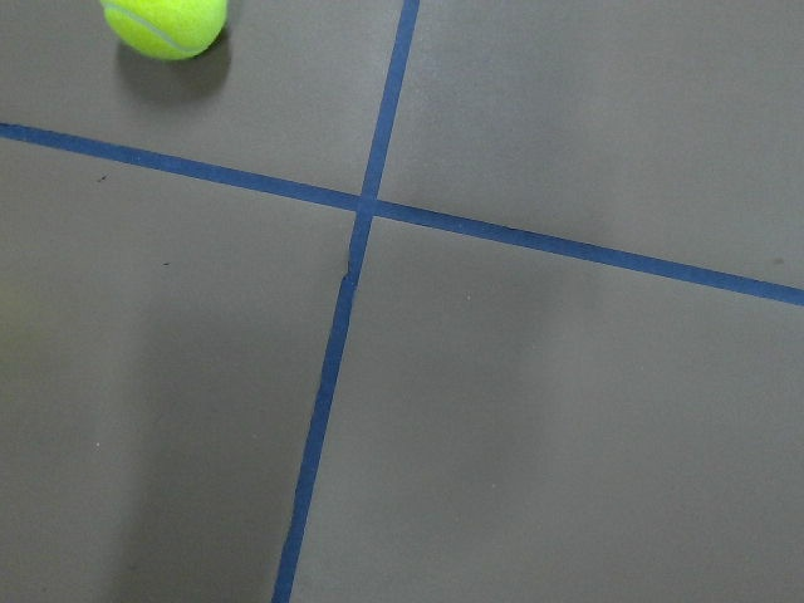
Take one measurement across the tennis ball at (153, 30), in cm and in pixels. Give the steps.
True size ≈ 5.6 cm
Endpoints: (114, 30), (220, 30)
Size in pixels = 220 − 114 = 106 px
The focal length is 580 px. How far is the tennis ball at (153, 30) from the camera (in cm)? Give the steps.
Distance from the camera = focal length × true size ÷ size in pixels = 580 × 5.6 ÷ 106 = 30.6 cm
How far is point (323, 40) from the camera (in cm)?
36.2
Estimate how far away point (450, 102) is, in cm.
36.3
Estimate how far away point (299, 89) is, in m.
0.359
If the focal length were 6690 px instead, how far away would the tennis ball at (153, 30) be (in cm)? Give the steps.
Distance from the camera = focal length × true size ÷ size in pixels = 6690 × 5.6 ÷ 106 = 353.4 cm
